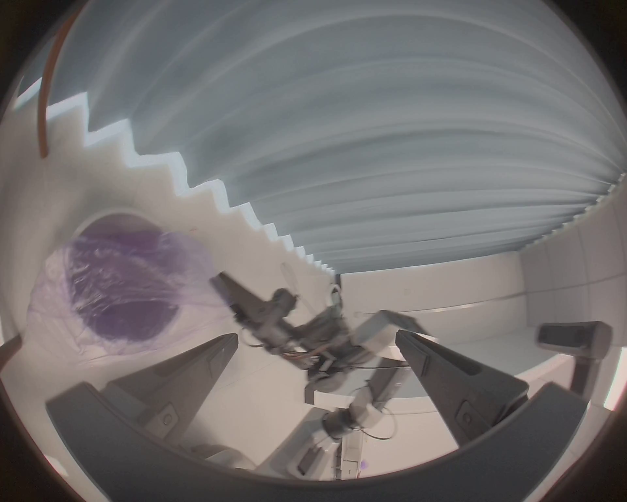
- the spot at pixel (458, 247) depth from viewpoint: 126.1 cm
- depth to the spot at pixel (366, 133): 42.4 cm
- distant one of the spot at pixel (441, 212), the spot at pixel (180, 309): The spot at pixel (441, 212)
- the spot at pixel (271, 360) camera depth: 81.8 cm
